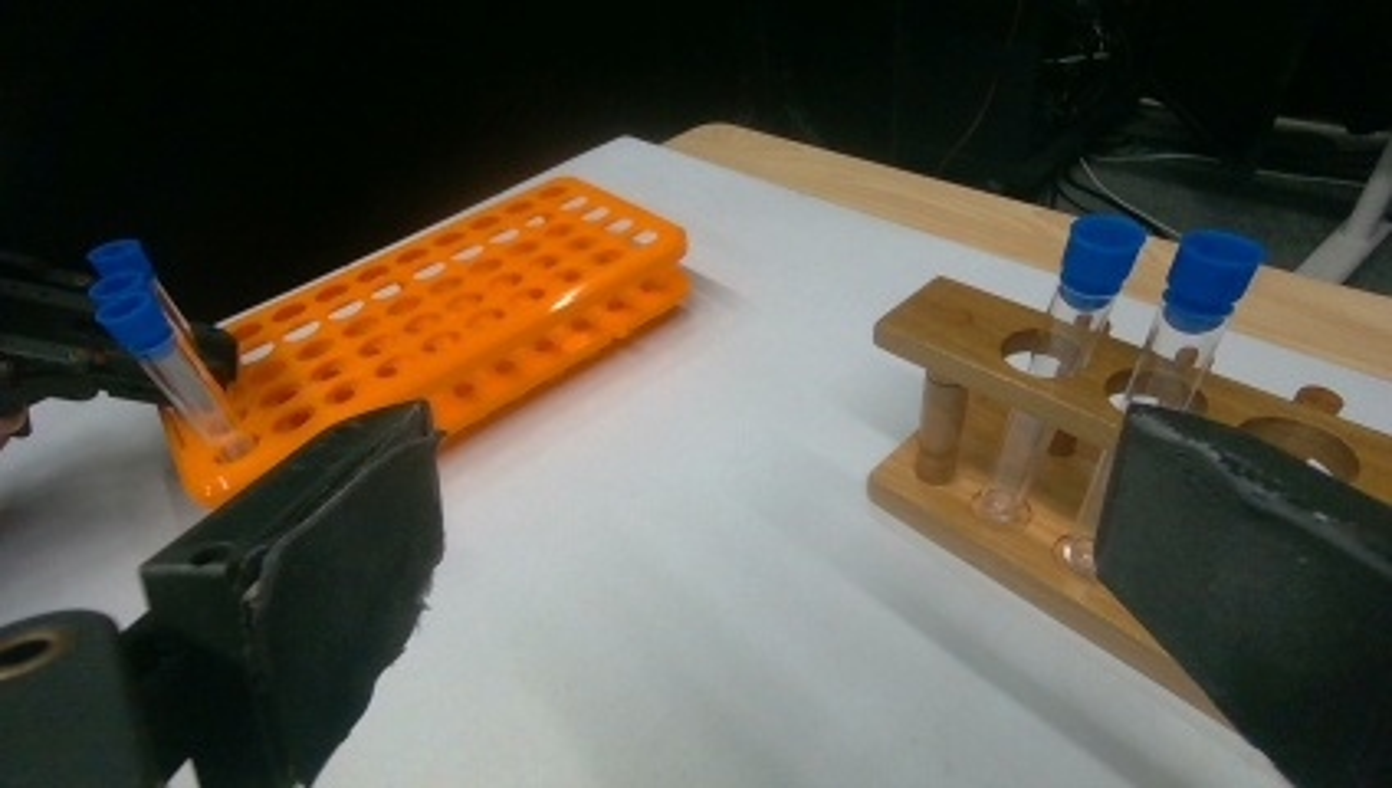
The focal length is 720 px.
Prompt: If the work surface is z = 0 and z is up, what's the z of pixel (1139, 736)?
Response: Approximately 0.0 centimetres

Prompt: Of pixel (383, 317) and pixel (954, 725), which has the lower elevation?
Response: Pixel (954, 725)

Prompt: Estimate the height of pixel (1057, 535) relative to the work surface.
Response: Approximately 1.5 centimetres

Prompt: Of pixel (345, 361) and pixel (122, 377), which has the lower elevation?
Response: Pixel (345, 361)

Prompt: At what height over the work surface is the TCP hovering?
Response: Approximately 14.1 centimetres

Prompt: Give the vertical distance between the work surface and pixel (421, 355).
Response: Approximately 4.9 centimetres

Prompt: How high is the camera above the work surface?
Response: Approximately 22.0 centimetres

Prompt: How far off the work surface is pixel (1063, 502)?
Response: Approximately 1.5 centimetres

